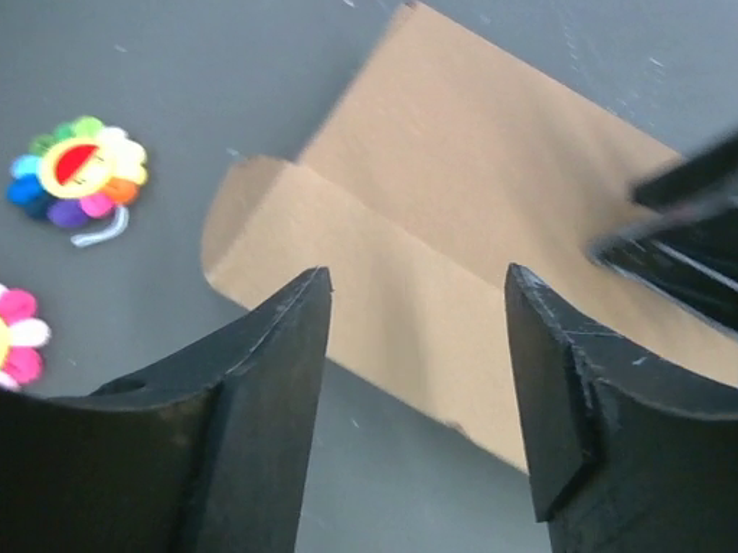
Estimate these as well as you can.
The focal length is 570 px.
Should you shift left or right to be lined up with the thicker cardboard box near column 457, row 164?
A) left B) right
B
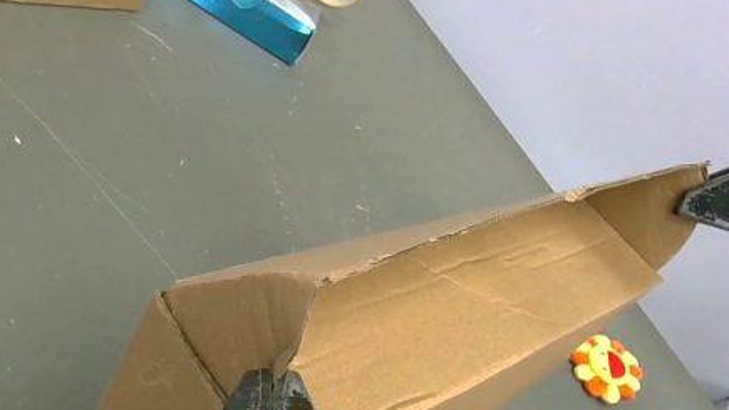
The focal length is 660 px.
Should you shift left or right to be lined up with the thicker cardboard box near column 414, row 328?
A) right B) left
A
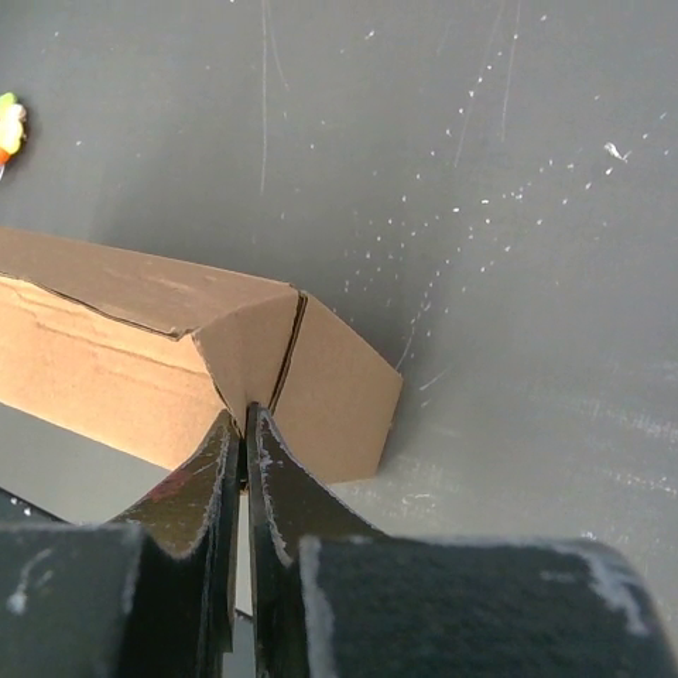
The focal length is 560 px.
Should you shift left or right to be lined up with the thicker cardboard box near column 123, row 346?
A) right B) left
B
